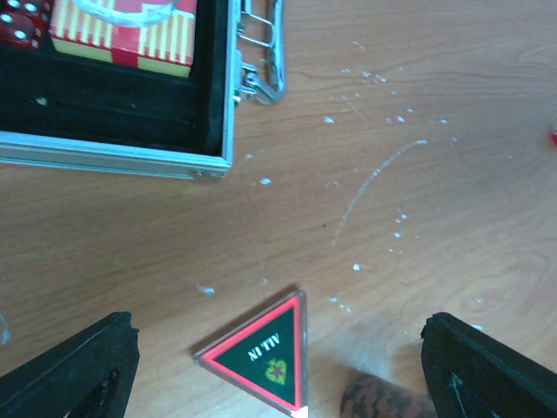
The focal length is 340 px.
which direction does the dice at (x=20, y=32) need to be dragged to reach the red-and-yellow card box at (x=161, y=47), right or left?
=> Right.
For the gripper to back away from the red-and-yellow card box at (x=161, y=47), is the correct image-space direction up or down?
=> Down.
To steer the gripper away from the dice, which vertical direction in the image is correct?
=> Down.
